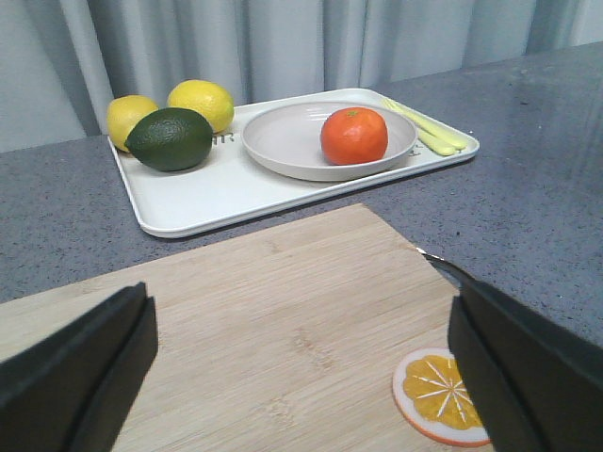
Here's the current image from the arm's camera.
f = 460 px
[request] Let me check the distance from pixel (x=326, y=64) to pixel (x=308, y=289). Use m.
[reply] 0.513
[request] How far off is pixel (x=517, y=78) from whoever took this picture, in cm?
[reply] 78.5
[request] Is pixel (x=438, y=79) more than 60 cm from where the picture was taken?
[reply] yes
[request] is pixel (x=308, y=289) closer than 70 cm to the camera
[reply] yes
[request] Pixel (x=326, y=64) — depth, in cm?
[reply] 74.2
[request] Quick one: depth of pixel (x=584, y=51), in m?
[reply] 0.936
